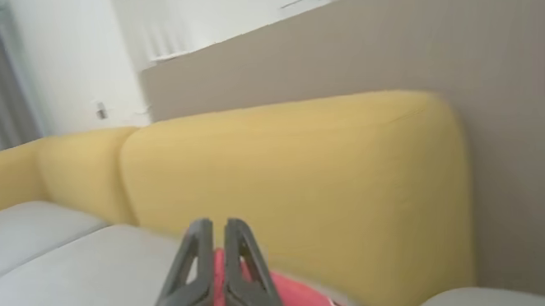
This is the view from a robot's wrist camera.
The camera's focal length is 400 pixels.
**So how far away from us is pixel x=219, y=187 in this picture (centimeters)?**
106.1 cm

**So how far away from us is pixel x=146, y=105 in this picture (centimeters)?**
181.5 cm

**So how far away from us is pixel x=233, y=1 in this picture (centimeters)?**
163.3 cm

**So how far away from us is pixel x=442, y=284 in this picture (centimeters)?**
82.0 cm

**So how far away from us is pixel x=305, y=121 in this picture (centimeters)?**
88.0 cm

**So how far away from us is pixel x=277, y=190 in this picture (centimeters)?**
90.7 cm

